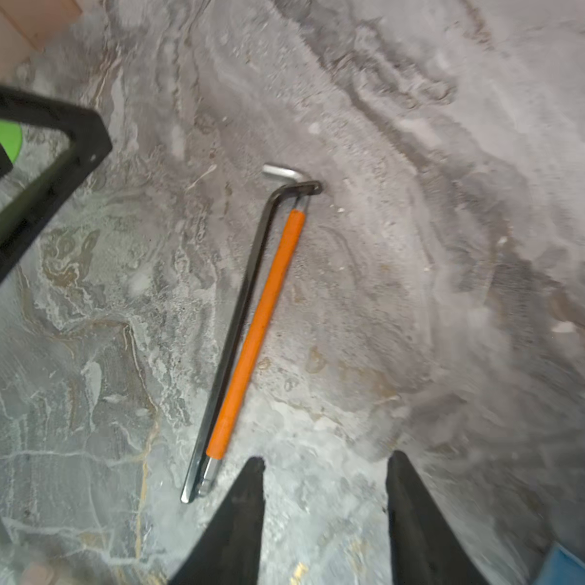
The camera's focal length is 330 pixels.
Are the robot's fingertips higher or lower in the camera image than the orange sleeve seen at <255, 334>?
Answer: In the camera image, the robot's fingertips appear lower than the orange sleeve seen at <255, 334>.
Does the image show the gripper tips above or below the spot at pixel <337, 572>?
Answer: In the image, the gripper tips are above the spot at pixel <337, 572>.
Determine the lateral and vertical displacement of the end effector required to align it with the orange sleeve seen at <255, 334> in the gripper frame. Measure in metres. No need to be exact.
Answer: It's 0.04 m left and 0.03 m down in the gripper's frame.
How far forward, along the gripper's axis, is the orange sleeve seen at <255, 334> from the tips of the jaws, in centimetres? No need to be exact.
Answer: Around 12 cm forward.
